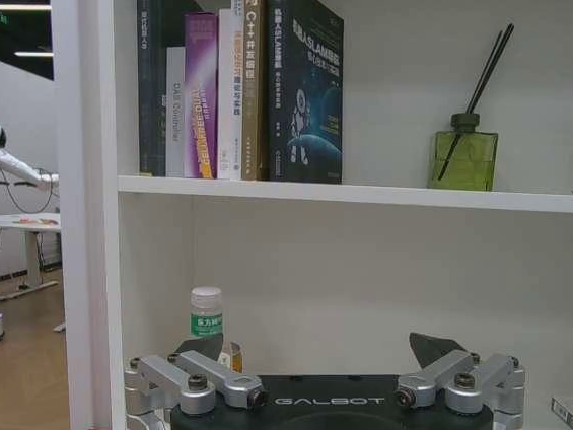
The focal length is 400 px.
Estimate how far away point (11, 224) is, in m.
2.762
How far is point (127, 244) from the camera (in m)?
0.476
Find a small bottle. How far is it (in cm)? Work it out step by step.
Pixel: (470, 167)
Edge pixels: (433, 148), (495, 155)
Span in pixels = √((495 − 433)² + (155 − 148)²) = 62 px
True span ≈ 9.0 cm
Depth = focal length × true span / span in pixels = 400 × 9.0 / 62 = 58.1 cm
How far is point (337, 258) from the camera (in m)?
0.667
